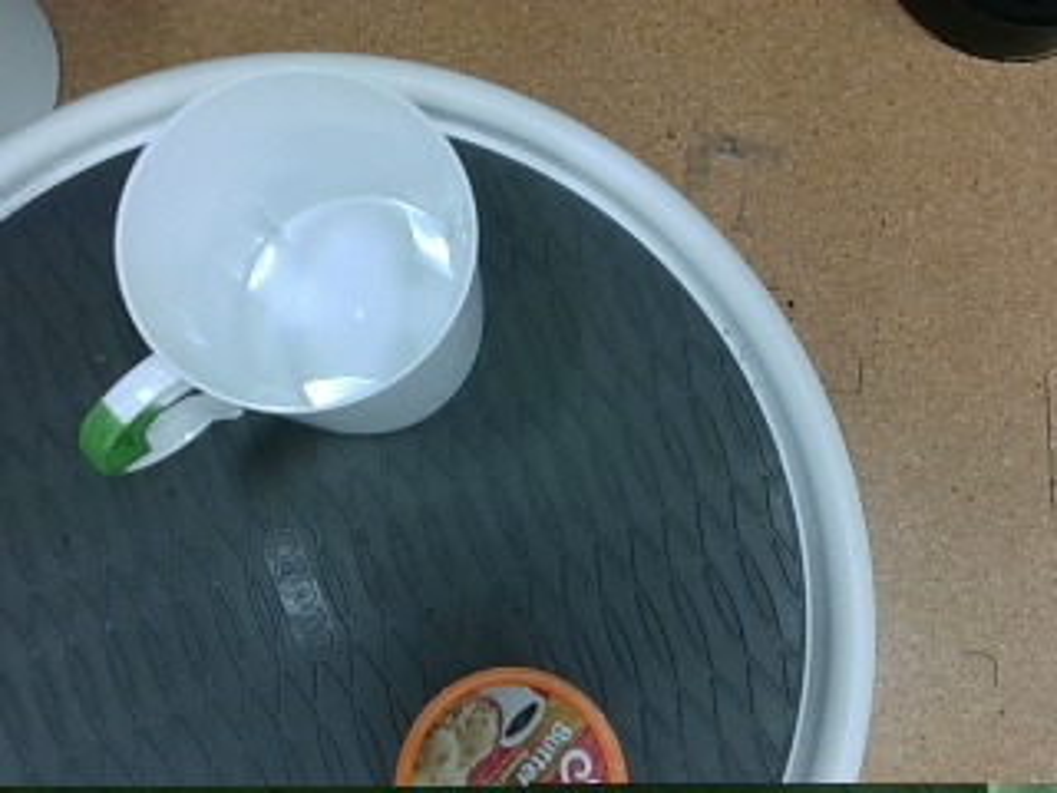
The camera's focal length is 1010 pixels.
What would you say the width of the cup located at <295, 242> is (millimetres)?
71 millimetres.
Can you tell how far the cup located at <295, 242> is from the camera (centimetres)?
27.3 centimetres.
